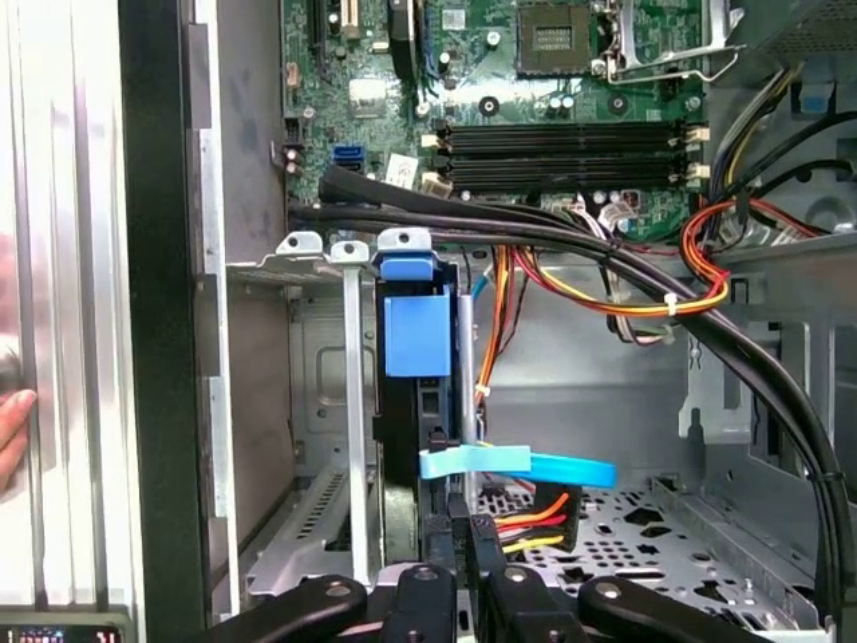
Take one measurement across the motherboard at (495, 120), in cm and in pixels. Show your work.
Physical size ~ 24.1 cm
Edges: (284, 120), (703, 120)
Size in pixels = 703 - 284 = 419 px
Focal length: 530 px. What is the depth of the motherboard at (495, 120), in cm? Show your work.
Depth = focal length * physical size / size in pixels = 530 * 24.1 / 419 = 30.5 cm
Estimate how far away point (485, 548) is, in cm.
12.7
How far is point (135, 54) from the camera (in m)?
0.154
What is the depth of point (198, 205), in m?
0.160
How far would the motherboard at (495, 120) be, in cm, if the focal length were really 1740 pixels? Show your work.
Depth = focal length * physical size / size in pixels = 1740 * 24.1 / 419 = 100.1 cm
